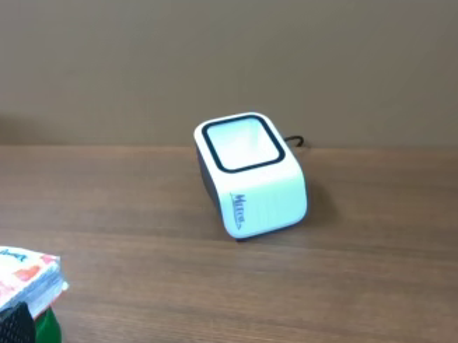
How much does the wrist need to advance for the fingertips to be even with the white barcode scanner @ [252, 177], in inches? 12.8 in
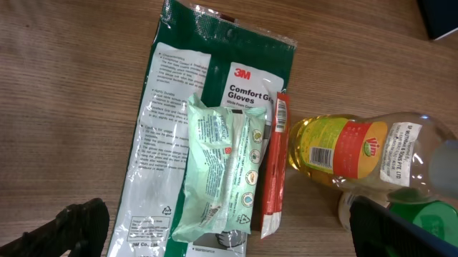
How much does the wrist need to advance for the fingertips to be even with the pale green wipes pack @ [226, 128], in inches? 4.1 in
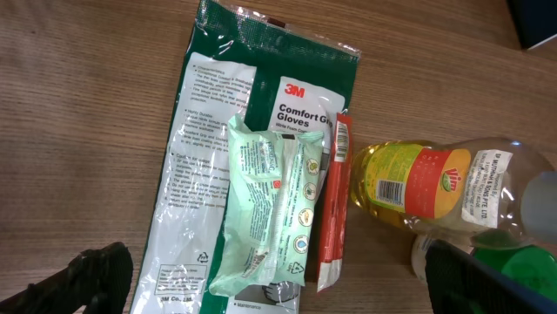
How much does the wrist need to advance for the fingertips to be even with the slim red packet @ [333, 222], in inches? 4.5 in
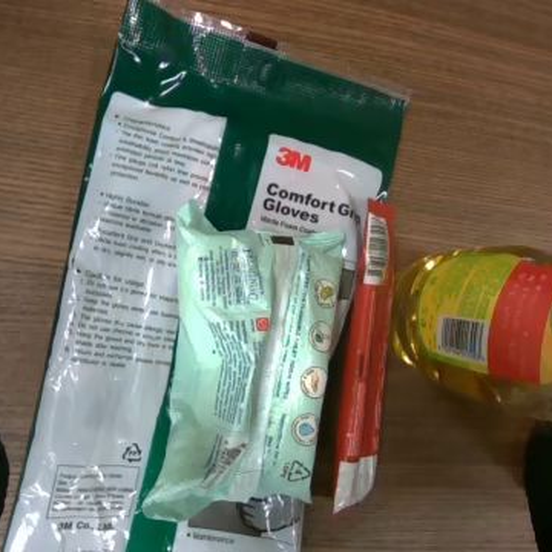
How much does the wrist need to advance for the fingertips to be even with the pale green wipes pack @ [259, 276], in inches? 4.1 in
